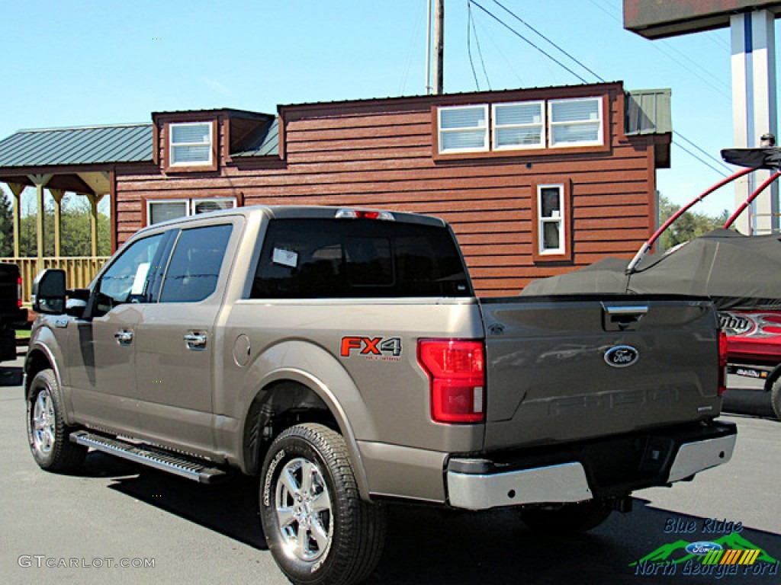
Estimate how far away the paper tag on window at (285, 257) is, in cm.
491.0
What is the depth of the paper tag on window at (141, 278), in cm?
571.9
